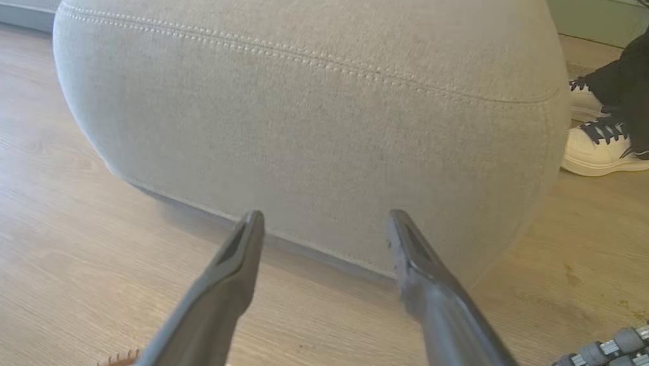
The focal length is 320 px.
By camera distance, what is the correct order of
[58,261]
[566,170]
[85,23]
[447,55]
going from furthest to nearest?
1. [566,170]
2. [58,261]
3. [85,23]
4. [447,55]

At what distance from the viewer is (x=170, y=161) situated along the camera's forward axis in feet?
1.229

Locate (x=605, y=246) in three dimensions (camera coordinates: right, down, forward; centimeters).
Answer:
(51.3, 11.7, 55.1)

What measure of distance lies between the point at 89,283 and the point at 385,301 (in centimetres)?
43.7

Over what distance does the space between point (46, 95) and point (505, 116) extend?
3.302 ft

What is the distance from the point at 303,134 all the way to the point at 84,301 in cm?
42.0

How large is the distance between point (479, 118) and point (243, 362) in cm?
39.2

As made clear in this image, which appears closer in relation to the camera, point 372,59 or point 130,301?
point 372,59

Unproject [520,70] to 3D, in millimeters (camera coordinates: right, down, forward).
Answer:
(152, -87, 239)

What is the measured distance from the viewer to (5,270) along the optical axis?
472 mm

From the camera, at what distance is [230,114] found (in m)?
0.295

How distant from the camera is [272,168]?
315 millimetres

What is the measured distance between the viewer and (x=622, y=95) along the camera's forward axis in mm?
655

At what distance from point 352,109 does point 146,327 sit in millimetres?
404

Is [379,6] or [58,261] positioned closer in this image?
[379,6]

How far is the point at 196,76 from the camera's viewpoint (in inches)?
11.37

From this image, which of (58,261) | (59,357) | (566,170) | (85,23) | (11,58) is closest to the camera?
(85,23)

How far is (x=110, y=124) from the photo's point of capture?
0.371m

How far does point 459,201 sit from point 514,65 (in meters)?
0.115

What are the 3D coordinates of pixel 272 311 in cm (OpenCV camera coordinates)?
(-7.4, 18.1, 45.2)

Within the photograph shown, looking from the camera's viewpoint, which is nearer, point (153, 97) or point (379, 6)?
point (379, 6)

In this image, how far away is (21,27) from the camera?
1.019 metres

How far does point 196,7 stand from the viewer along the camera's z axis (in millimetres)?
286
